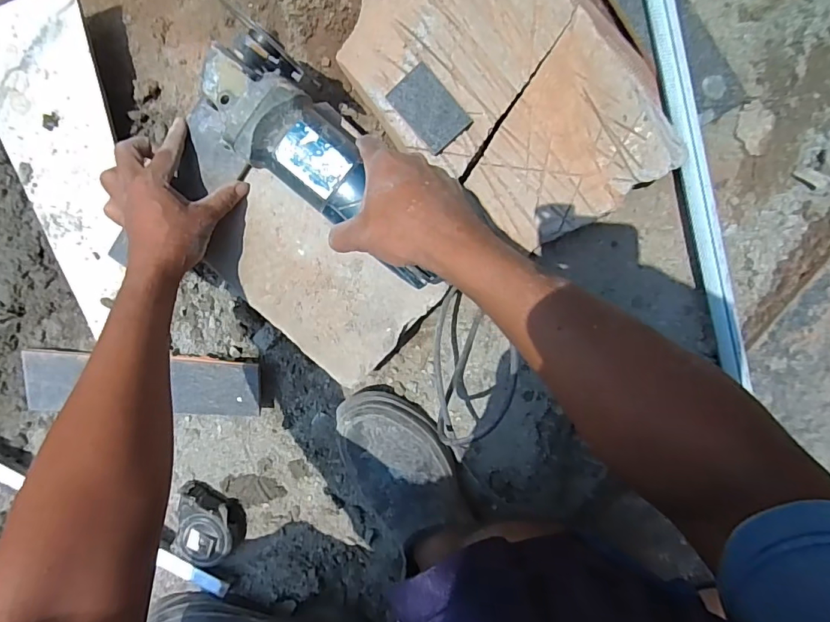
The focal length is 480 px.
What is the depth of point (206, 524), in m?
0.54
